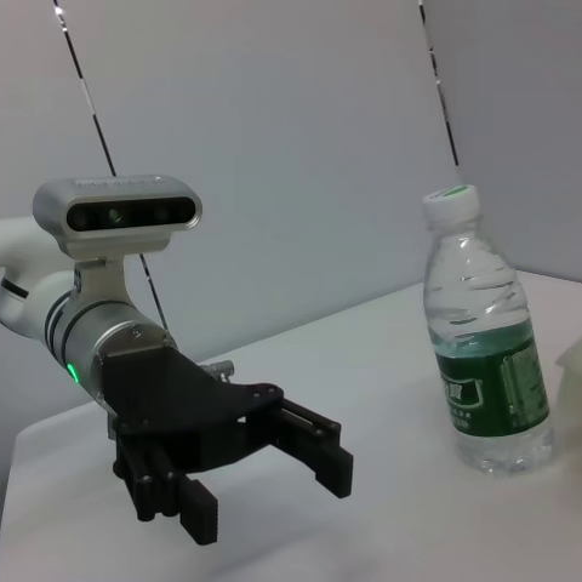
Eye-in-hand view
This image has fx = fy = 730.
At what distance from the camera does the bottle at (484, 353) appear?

Roughly 17.2 inches

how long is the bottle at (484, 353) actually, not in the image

Roughly 7.1 inches

